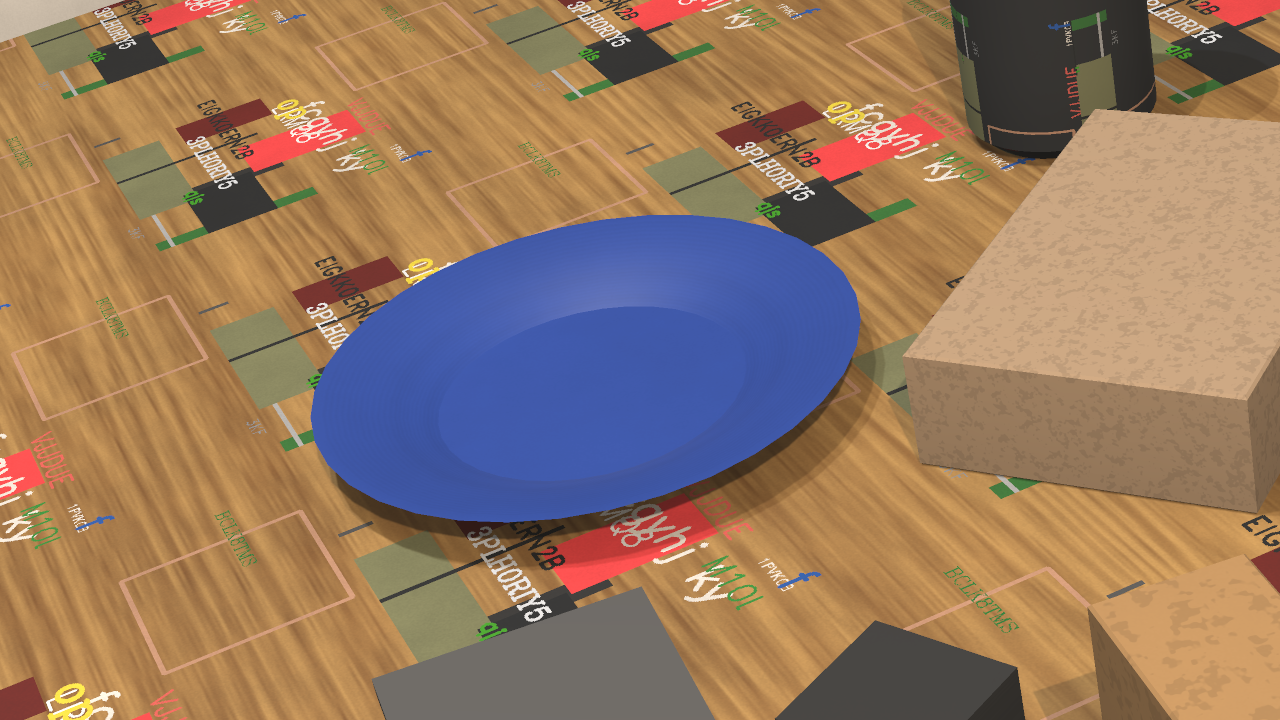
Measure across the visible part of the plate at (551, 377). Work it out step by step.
Real size ~ 17.2 cm
Edge pixels: (315, 441), (855, 295)
Size in pixels = sqrt((855 - 315)**2 + (441 - 295)**2) = 559 px
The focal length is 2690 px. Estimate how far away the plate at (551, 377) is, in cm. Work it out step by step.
Distance from the camera = focal length * real size / size in pixels = 2690 * 17.2 / 559 = 82.8 cm
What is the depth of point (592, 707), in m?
0.70
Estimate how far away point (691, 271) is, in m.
0.88
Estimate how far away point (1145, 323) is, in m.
0.75
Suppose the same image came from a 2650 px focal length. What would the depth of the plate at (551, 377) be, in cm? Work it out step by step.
Distance from the camera = focal length * real size / size in pixels = 2650 * 17.2 / 559 = 81.5 cm
